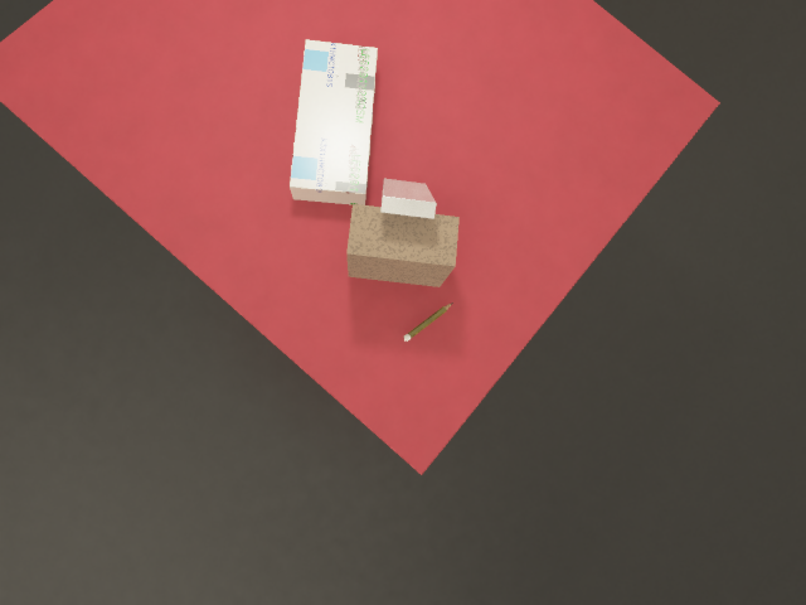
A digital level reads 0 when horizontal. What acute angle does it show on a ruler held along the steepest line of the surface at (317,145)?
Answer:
about 0 degrees
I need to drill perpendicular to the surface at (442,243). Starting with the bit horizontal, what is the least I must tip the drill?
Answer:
about 90 degrees
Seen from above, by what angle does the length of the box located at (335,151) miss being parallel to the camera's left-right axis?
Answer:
about 86 degrees
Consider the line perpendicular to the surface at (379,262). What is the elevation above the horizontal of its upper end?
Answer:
about 1 degree
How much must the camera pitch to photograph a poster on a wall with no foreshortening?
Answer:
about 78 degrees
